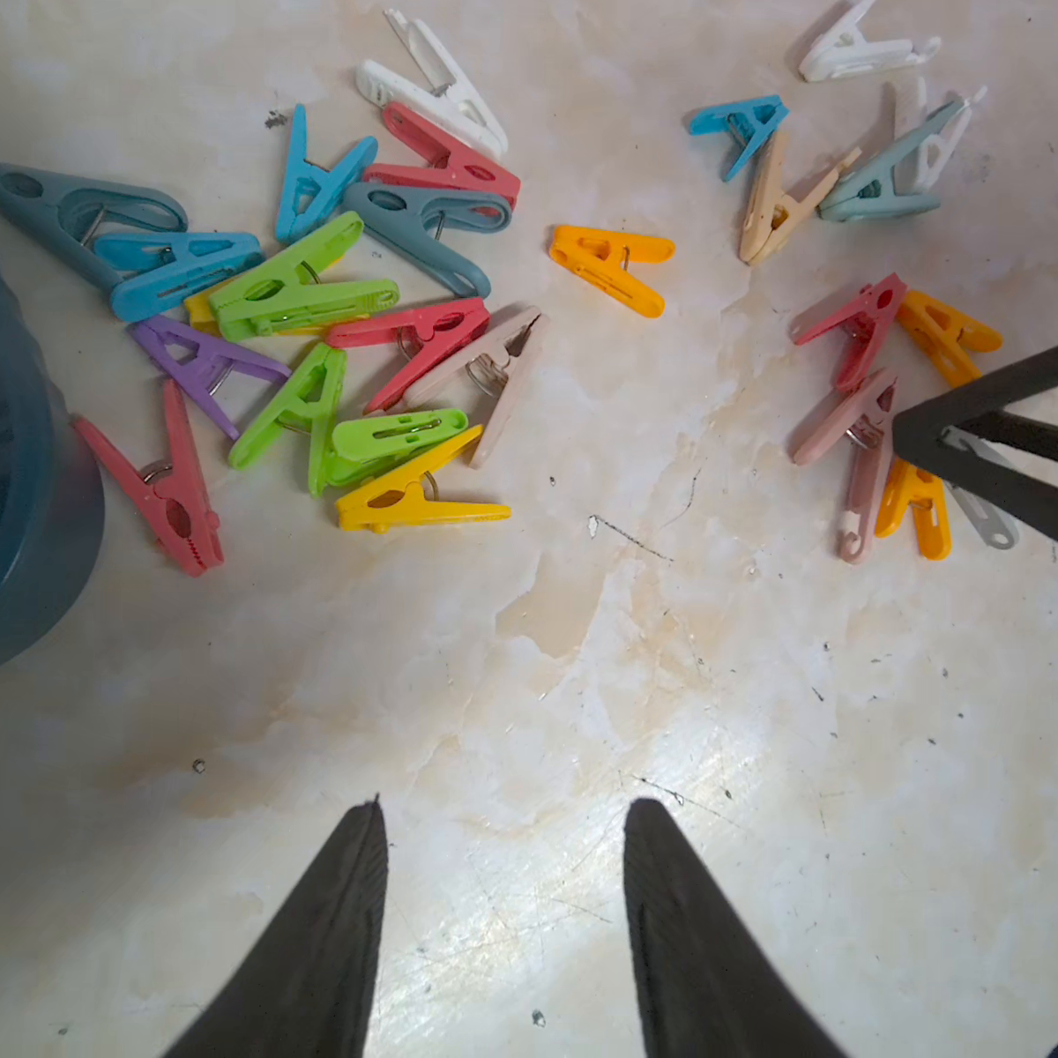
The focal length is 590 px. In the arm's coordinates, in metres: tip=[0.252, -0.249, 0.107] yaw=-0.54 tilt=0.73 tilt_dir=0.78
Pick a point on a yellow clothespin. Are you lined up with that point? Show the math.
Yellow clothespin: at (386, 501)
Where the gripper would land, going straight down: (427, 757)
Gap right in the picture ≈ -0.016 m
Gap up in the picture ≈ 0.075 m
Picture right, in the arm's axes = (cos(yaw), sin(yaw)) = (cos(-0.54), sin(-0.54)) = (0.858, -0.514)
Picture up, in the arm's axes = (-sin(yaw), cos(yaw)) = (0.514, 0.858)
Move = gap right × picture right + gap up × picture up = -0.016 × (0.858, -0.514) + 0.075 × (0.514, 0.858) = (0.025, 0.073) m
Target = tip + move = (0.252, -0.249) + (0.025, 0.073) = (0.277, -0.176) m
Length of the move = √(0.025² + 0.073²) = 0.077 m
Lined up (within 0.02 m)? 0.077 ≥ 0.02, so no
